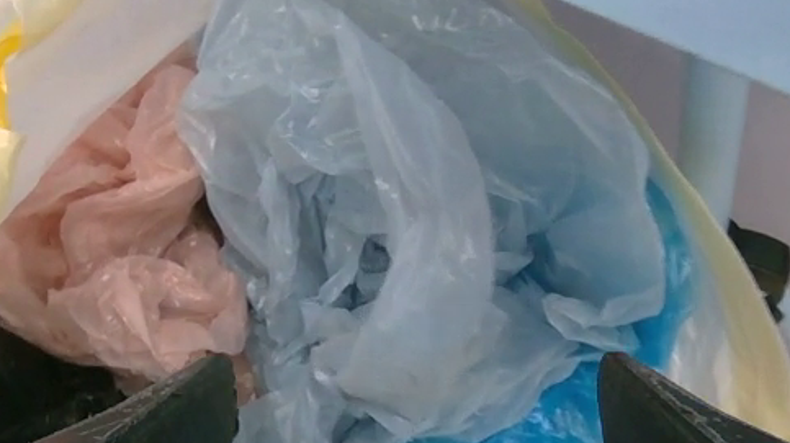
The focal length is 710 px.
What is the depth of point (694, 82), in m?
0.213
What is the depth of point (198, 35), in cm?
25.6
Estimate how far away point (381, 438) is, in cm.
26.7
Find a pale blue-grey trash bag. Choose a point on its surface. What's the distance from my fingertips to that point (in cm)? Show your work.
Where the fingertips would meet: at (415, 367), depth ≈ 14.9 cm
Pale blue-grey trash bag: at (421, 157), depth ≈ 21.8 cm
Forward = object depth − fingertip depth = 21.8 − 14.9 = 6.9 cm
Right of the fingertips ≈ 0.0 cm
Down from the fingertips ≈ -5.5 cm
Distance = √(forward² + right² + down²) = √(6.9² + 0.0² + (-5.5)²) = 8.8 cm
